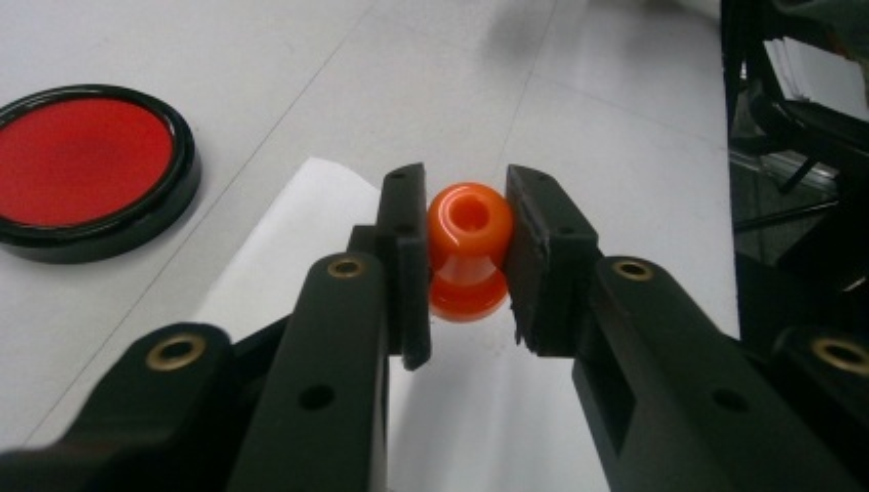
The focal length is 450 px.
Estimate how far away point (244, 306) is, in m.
0.14
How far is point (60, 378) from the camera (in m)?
0.12
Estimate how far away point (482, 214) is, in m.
0.10
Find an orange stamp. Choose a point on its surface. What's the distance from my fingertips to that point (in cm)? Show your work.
Where the fingertips would meet: at (454, 226), depth ≈ 10.8 cm
Orange stamp: at (468, 251), depth ≈ 9.5 cm
Ahead = object depth - fingertip depth = 9.5 - 10.8 = -1.3 cm
Right of the fingertips ≈ 0.3 cm
Down from the fingertips ≈ 0.6 cm
Distance = sqrt(ahead^2 + right^2 + down^2) = sqrt((-1.3)^2 + 0.3^2 + 0.6^2) = 1.5 cm
